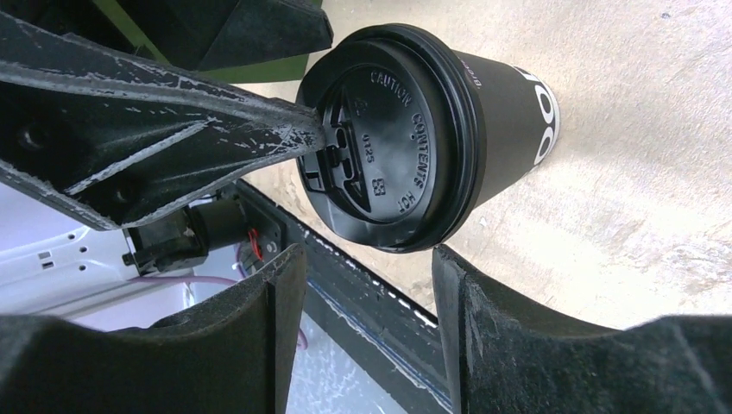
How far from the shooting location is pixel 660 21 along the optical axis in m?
0.161

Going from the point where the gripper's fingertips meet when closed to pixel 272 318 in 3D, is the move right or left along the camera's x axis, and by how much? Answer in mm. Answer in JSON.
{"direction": "left", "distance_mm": 25}

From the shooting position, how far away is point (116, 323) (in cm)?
62.6

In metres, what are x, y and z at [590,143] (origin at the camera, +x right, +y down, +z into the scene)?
(0.112, -0.036, 0.193)

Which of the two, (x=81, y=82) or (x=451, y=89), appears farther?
(x=451, y=89)

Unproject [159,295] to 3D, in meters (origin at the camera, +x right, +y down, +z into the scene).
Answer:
(-0.384, 0.148, 0.669)

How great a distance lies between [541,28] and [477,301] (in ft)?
0.563

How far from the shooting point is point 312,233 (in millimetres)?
414

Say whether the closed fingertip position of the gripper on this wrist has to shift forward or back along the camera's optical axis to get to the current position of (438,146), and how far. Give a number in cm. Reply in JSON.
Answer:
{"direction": "back", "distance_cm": 3.1}

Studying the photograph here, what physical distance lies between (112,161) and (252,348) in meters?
0.077

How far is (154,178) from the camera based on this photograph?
0.131 m

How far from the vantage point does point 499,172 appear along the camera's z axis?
146 millimetres

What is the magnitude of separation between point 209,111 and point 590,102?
17.8cm

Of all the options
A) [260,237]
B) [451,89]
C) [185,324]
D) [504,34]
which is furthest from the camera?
[260,237]

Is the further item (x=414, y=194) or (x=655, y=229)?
(x=655, y=229)

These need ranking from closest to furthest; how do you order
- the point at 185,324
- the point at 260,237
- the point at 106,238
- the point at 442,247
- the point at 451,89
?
the point at 185,324 → the point at 451,89 → the point at 442,247 → the point at 106,238 → the point at 260,237

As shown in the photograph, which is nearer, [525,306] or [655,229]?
[525,306]

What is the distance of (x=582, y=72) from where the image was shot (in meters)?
0.187

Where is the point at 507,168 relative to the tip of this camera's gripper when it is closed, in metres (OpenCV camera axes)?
(0.057, -0.033, 0.003)

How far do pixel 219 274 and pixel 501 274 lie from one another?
524mm

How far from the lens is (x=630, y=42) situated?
0.557ft

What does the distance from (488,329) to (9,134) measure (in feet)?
0.435

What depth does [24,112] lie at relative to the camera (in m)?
0.104

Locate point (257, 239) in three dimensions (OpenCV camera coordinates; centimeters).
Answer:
(-15.2, 3.4, 49.3)

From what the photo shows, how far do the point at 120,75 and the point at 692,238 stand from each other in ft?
0.757

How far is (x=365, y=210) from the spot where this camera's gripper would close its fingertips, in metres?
0.017

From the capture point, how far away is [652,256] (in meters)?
0.185
